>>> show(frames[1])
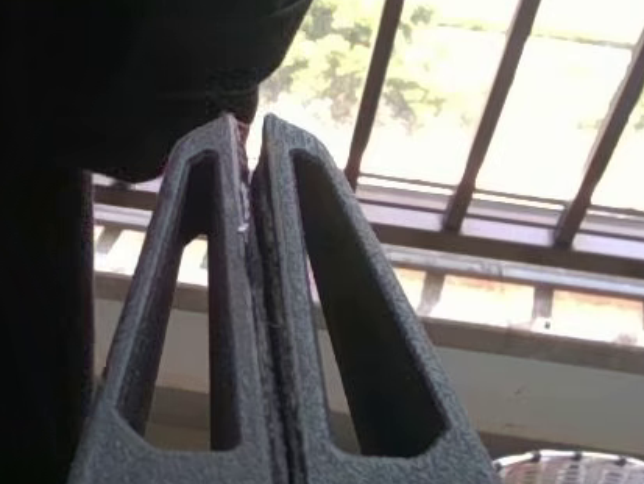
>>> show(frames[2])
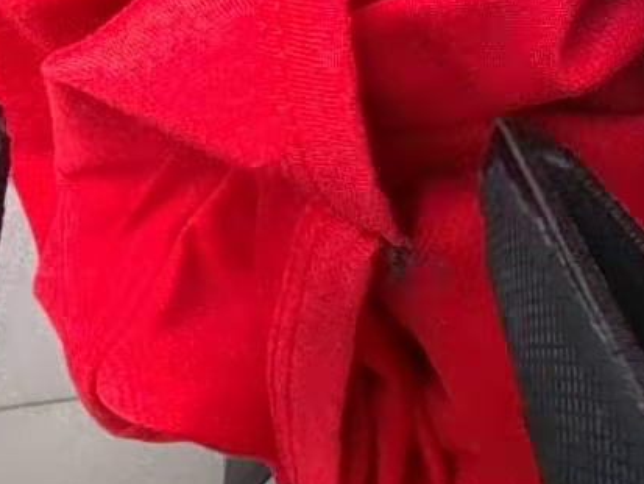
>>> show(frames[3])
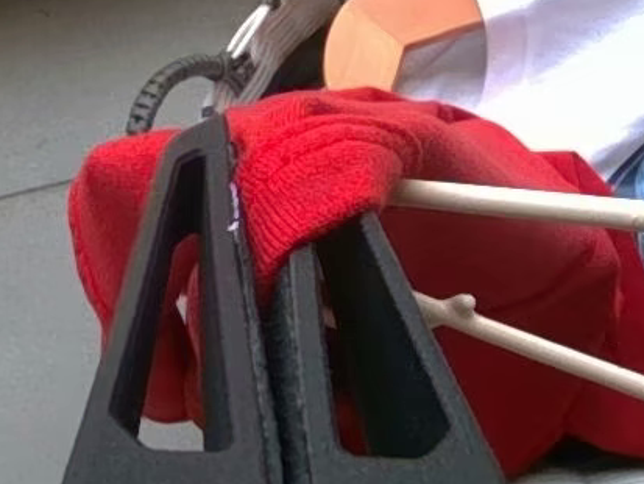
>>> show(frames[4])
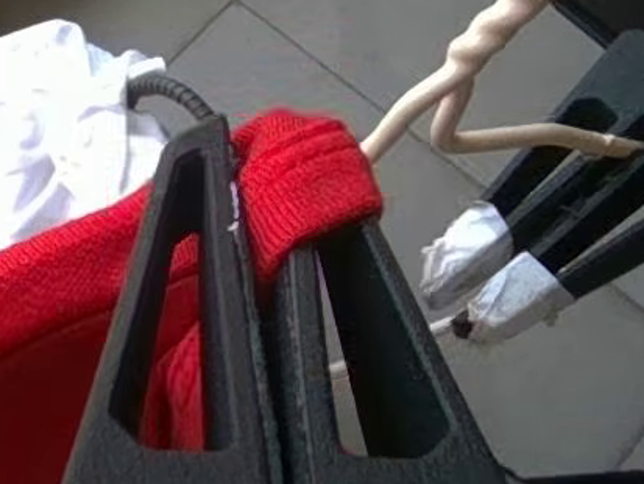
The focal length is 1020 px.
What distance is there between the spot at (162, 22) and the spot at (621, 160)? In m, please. 0.92 meters
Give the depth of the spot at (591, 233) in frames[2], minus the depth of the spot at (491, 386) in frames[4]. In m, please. -0.92 meters
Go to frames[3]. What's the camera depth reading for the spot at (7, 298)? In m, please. 0.89 meters
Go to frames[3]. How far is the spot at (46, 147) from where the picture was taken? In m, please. 0.91 meters
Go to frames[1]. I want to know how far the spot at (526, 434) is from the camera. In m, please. 1.34 meters
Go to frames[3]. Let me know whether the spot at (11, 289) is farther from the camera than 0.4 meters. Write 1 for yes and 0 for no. 1
